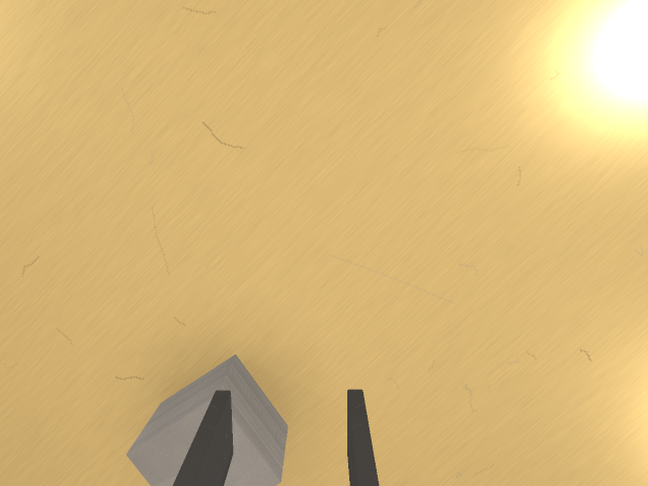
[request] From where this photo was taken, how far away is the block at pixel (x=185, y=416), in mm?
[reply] Somewhere near 194 mm.
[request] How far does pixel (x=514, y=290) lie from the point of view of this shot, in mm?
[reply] Maybe 231 mm.
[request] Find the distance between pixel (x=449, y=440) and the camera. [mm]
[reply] 242 mm.
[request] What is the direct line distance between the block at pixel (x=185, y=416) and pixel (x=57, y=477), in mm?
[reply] They're about 102 mm apart.
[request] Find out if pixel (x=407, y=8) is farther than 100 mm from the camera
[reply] Yes.
